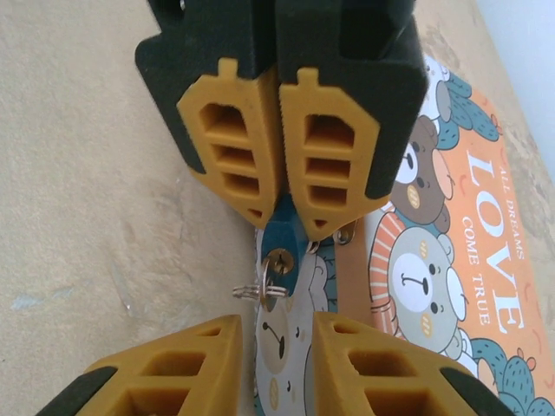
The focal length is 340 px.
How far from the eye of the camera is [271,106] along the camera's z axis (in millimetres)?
73

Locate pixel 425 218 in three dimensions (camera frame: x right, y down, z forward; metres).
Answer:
(0.059, 0.005, 0.133)

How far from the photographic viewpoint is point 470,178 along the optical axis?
16.5 centimetres

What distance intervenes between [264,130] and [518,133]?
1.458ft

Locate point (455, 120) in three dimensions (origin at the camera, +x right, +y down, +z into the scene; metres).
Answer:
(0.091, -0.043, 0.171)

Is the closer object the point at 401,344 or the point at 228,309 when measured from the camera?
the point at 401,344

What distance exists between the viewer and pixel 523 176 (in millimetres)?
379

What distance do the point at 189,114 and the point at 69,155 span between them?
9.3 centimetres

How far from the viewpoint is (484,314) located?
14.2cm

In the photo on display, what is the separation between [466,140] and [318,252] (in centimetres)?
10.5

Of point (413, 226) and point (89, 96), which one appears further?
point (89, 96)

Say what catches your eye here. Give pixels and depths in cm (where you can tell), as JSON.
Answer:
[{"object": "tiny blue padlock", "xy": [282, 243], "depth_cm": 9.7}, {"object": "small key", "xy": [276, 264], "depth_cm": 9.8}, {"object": "colourful LOVE tin", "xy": [459, 225], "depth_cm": 14.8}, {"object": "wire ring", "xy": [251, 293]}]

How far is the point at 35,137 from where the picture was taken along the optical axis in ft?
0.446

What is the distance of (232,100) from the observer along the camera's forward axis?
68 mm

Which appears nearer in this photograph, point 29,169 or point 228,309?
point 29,169

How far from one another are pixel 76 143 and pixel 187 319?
0.089 metres

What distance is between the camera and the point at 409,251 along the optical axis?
12.1 cm

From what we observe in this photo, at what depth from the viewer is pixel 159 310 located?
0.145 metres
